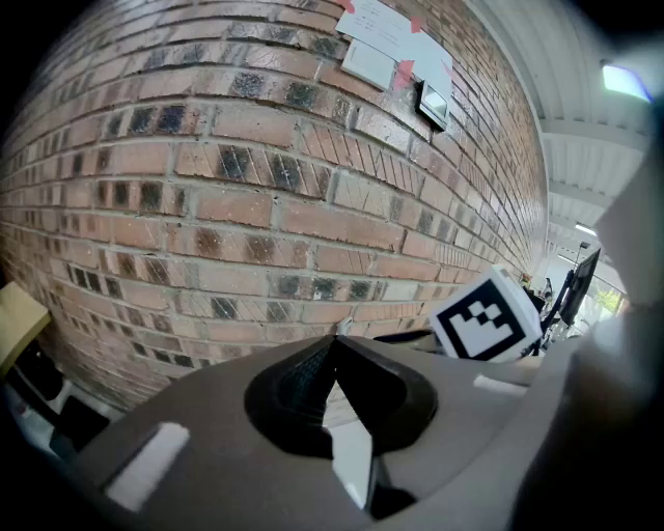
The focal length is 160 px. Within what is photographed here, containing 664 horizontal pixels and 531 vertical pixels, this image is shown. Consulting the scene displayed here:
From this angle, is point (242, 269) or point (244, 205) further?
point (242, 269)

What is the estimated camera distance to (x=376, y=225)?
278mm

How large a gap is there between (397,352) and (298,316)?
0.255 meters

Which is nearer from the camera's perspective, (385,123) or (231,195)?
(231,195)

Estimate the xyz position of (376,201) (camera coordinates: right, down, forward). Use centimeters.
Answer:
(7.6, -11.0, 26.0)

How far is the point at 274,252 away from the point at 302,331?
185mm

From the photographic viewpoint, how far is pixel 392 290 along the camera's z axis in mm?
360

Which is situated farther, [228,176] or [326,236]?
[326,236]

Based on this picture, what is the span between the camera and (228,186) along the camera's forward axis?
0.181 m

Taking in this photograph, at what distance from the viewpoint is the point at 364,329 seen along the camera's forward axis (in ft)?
1.259

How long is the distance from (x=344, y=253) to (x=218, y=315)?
263 millimetres

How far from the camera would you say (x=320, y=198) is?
229mm

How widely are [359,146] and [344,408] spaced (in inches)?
38.07

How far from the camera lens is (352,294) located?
0.322m

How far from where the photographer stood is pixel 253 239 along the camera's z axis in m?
0.220

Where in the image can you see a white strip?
[351, 456]

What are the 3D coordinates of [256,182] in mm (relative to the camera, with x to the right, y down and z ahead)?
(-105, -114, 190)

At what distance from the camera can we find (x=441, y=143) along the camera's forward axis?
252 mm
